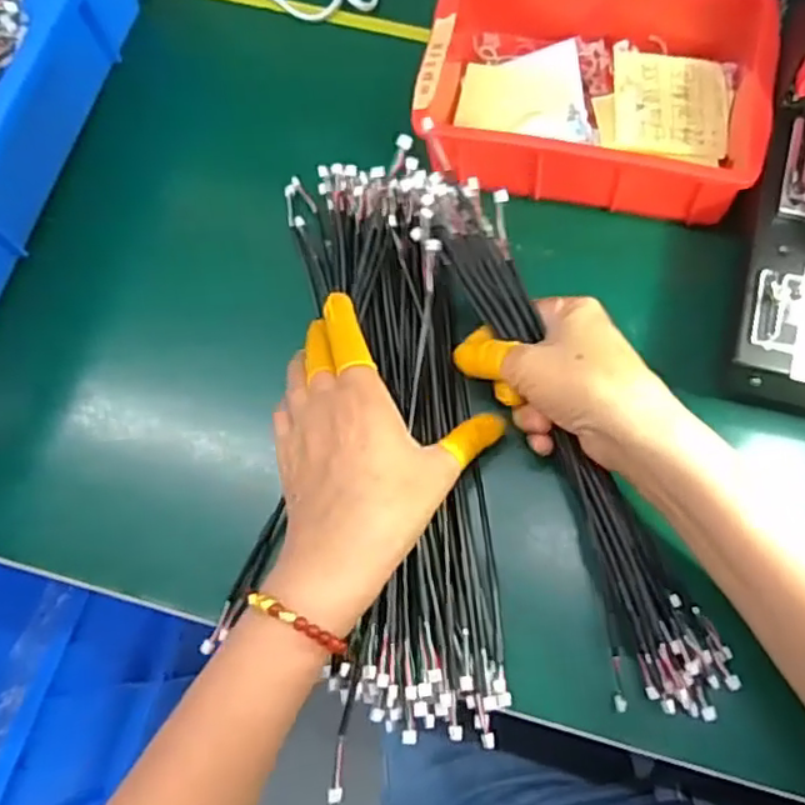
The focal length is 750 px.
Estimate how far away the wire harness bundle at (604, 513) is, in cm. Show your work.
Edges: (443, 178), (710, 722)
Real size ≈ 31.4 cm
Size in the image = √((710 - 443)² + (722 - 178)²) = 606 px
Distance = focal length · real size / size in the image = 750 · 31.4 / 606 = 38.9 cm
